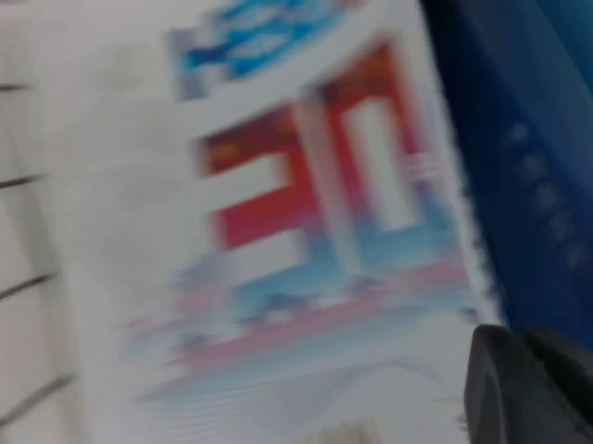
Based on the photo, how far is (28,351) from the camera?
0.226 m

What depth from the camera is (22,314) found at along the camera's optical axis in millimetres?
229

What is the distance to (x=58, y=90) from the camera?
272 millimetres

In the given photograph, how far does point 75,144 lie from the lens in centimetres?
26.9

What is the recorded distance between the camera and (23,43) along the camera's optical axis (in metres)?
0.267

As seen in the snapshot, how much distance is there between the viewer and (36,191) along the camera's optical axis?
9.83 inches

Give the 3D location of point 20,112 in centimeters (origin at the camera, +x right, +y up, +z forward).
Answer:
(-12.3, 5.3, 25.5)

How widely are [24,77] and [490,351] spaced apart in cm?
24.5

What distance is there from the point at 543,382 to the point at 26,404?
198 mm

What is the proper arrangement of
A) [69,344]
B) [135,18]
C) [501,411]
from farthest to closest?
[135,18]
[69,344]
[501,411]

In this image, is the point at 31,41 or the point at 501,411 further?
the point at 31,41

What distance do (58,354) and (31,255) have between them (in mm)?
44

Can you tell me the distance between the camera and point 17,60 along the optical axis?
262 millimetres

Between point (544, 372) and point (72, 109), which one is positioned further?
point (72, 109)

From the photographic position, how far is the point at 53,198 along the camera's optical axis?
9.95 inches

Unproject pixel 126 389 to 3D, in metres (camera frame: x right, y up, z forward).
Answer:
(-0.073, -0.071, 0.247)

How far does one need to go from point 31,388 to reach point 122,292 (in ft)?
0.186

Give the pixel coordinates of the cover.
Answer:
(277, 231)
